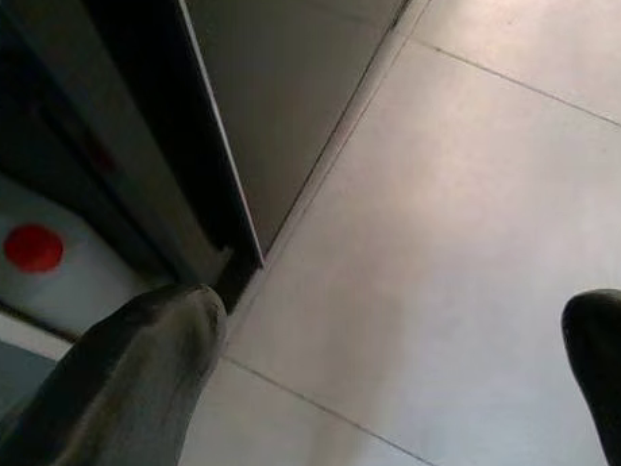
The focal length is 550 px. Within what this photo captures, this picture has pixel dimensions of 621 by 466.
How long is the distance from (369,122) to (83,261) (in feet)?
1.520

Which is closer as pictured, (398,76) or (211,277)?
(211,277)

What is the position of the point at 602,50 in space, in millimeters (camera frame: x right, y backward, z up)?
(485, -875, 302)

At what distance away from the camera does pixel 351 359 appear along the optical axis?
0.678m

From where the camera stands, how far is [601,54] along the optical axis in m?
0.872

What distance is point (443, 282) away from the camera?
2.341ft

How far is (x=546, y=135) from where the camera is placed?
2.664ft

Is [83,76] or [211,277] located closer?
[83,76]

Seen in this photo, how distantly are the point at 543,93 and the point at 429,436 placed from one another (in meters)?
0.556

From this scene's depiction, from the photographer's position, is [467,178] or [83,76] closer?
[83,76]

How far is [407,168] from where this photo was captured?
2.574ft

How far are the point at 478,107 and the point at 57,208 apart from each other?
60.6cm

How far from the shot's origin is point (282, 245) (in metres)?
0.744

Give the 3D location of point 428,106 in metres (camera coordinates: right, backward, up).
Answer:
(0.181, -0.825, 0.193)

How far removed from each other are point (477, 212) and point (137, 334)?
2.396ft

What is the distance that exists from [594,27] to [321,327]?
27.08 inches

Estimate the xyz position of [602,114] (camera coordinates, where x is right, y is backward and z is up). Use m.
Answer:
(0.464, -0.833, 0.188)

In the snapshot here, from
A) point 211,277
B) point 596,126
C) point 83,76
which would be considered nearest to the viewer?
point 83,76

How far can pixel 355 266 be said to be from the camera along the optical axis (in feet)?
2.386

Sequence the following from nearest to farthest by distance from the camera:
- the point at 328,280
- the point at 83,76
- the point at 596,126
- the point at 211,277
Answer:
1. the point at 83,76
2. the point at 211,277
3. the point at 328,280
4. the point at 596,126

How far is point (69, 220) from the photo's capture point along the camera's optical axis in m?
0.512

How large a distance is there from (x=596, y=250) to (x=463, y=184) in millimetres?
208

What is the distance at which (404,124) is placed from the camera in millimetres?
811
